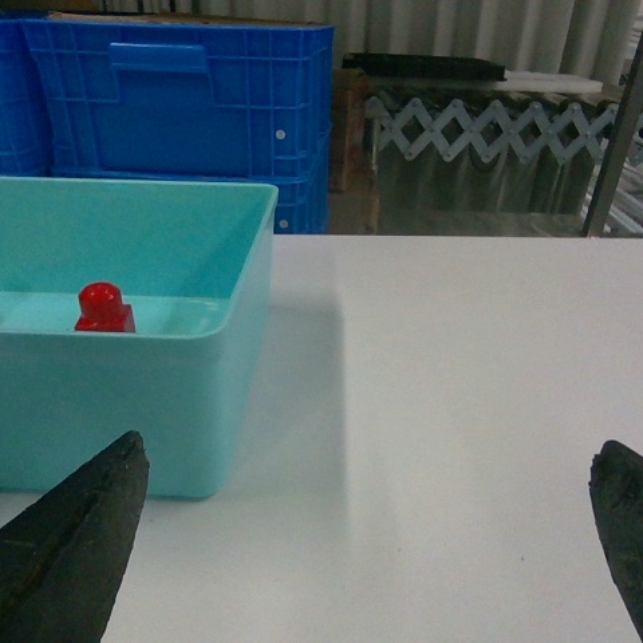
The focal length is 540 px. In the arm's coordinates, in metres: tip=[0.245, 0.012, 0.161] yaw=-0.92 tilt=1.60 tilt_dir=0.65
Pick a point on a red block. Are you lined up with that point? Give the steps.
Red block: pixel (103, 307)
Spot straight below the gripper: below the picture
Gap right in the picture ≈ -0.149 m
Gap up in the picture ≈ 0.225 m
Picture right, in the arm's axes = (cos(yaw), sin(yaw)) = (cos(-0.92), sin(-0.92)) = (0.606, -0.796)
Picture up, in the arm's axes = (-sin(yaw), cos(yaw)) = (0.796, 0.606)
Move = gap right × picture right + gap up × picture up = -0.149 × (0.606, -0.796) + 0.225 × (0.796, 0.606) = (0.089, 0.255) m
Goal = tip + move = (0.245, 0.012) + (0.089, 0.255) = (0.334, 0.267) m
Length of the move = √(0.089² + 0.255²) = 0.270 m
Lined up (within 0.02 m)? 0.270 ≥ 0.02, so no
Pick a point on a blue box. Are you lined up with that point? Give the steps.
Blue box: pixel (82, 402)
Spot straight below the gripper: below the picture
Gap right in the picture ≈ -0.113 m
Gap up in the picture ≈ 0.110 m
Picture right, in the arm's axes = (cos(yaw), sin(yaw)) = (cos(-0.92), sin(-0.92)) = (0.606, -0.796)
Picture up, in the arm's axes = (-sin(yaw), cos(yaw)) = (0.796, 0.606)
Move = gap right × picture right + gap up × picture up = -0.113 × (0.606, -0.796) + 0.110 × (0.796, 0.606) = (0.019, 0.157) m
Goal = tip + move = (0.245, 0.012) + (0.019, 0.157) = (0.264, 0.169) m
Length of the move = √(0.019² + 0.157²) = 0.158 m
Lined up (within 0.02 m)? 0.158 ≥ 0.02, so no
